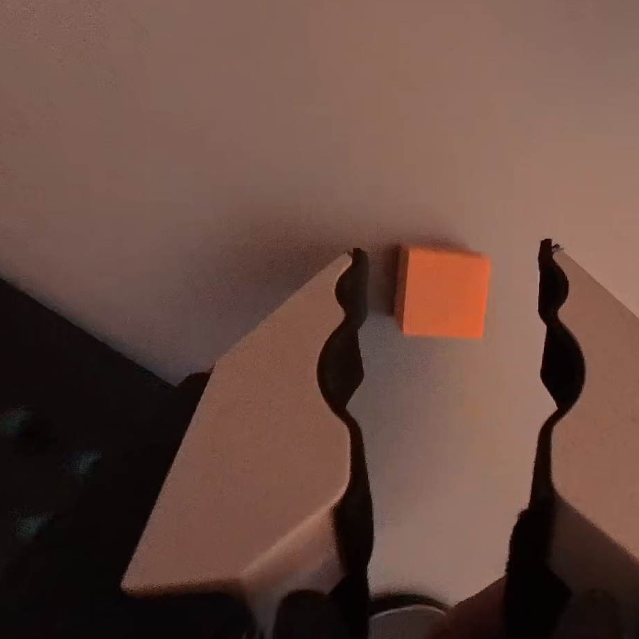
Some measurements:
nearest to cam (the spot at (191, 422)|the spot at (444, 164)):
spot at (191, 422)
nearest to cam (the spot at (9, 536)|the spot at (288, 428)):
spot at (288, 428)
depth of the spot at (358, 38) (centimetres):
17.6
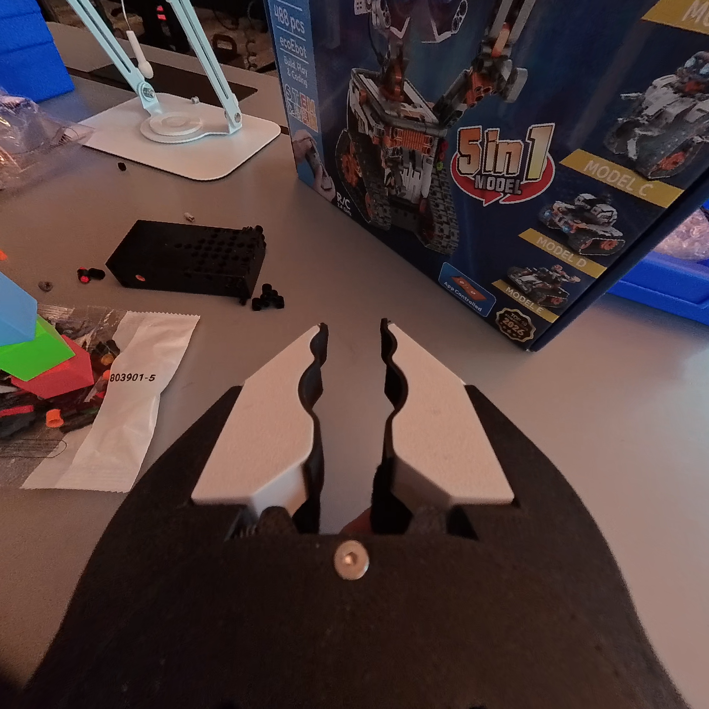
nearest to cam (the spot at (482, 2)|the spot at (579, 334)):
spot at (482, 2)
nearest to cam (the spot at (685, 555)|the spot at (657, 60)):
spot at (657, 60)
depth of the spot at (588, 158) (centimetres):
13.5
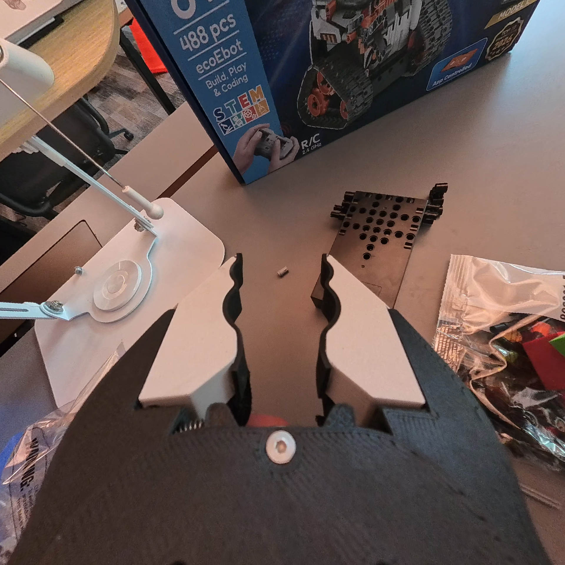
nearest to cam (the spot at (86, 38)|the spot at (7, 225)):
spot at (86, 38)
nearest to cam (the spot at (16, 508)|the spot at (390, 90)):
spot at (16, 508)
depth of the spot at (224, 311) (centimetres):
9.1
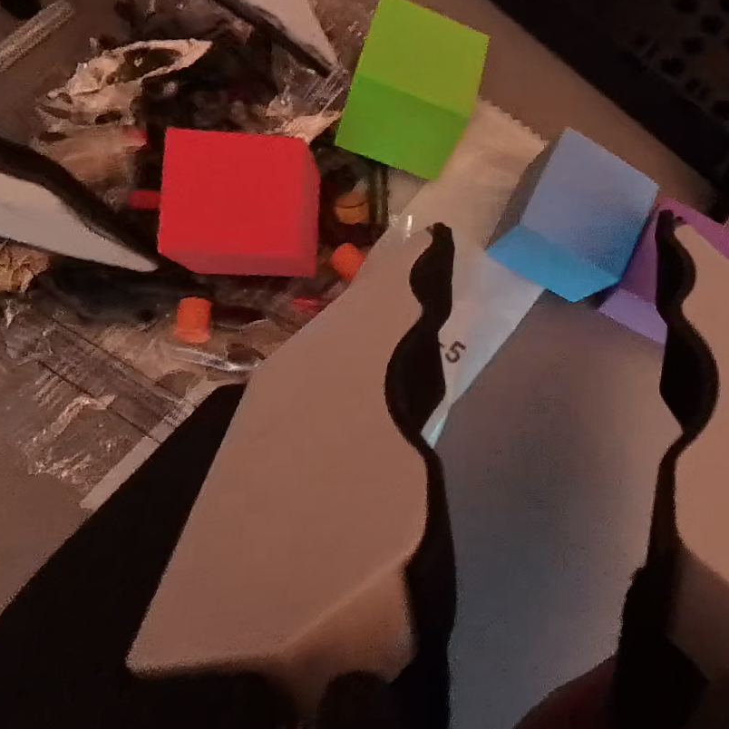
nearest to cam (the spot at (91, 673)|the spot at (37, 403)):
spot at (91, 673)
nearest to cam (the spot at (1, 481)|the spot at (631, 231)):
spot at (631, 231)
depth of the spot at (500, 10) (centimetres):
18.8
